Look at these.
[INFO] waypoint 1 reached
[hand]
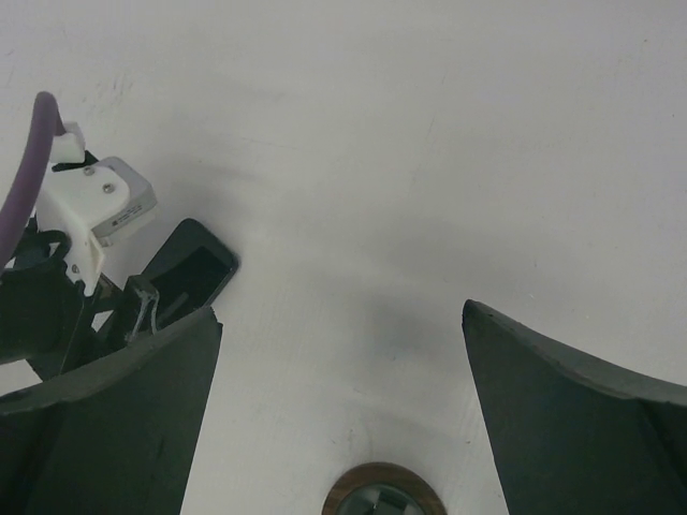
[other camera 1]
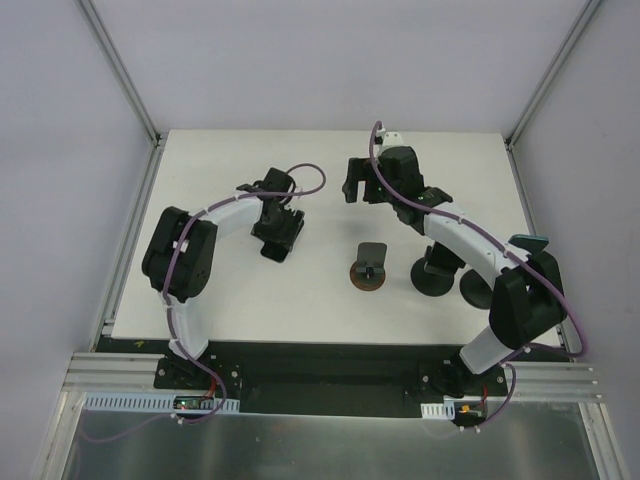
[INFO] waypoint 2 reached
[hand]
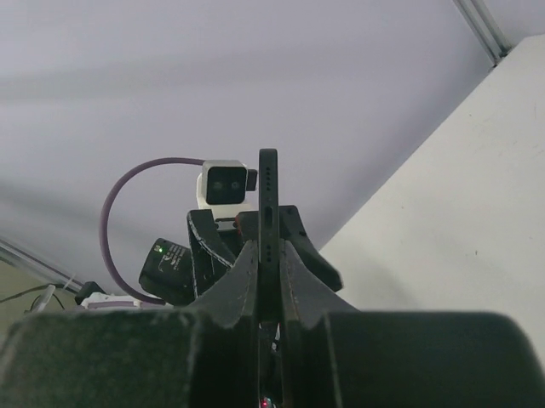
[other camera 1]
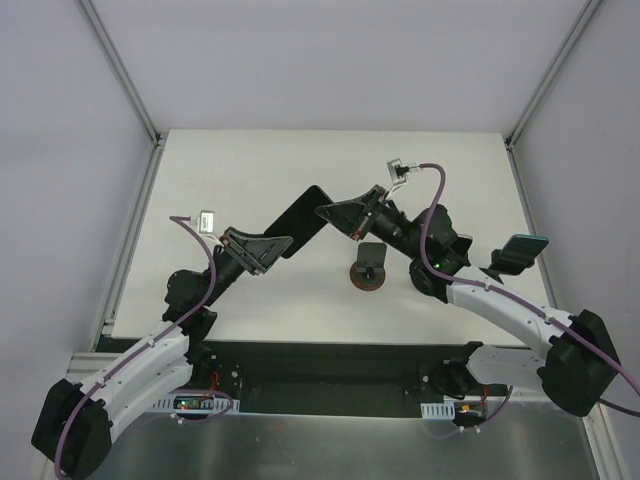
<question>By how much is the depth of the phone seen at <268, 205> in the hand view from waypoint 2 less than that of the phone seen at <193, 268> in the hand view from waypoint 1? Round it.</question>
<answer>23 cm.</answer>
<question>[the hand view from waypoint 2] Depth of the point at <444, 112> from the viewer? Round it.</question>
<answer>Roughly 78 cm.</answer>
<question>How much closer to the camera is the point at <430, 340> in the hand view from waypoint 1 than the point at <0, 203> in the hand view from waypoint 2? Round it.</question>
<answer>36 cm.</answer>
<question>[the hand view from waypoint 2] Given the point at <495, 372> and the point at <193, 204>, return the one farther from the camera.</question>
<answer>The point at <193, 204>.</answer>
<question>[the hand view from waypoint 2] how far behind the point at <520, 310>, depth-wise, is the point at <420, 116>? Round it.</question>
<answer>Roughly 40 cm.</answer>
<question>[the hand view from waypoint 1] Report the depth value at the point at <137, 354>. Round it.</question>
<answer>Roughly 10 cm.</answer>
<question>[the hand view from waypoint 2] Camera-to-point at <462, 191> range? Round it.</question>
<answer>Roughly 54 cm.</answer>
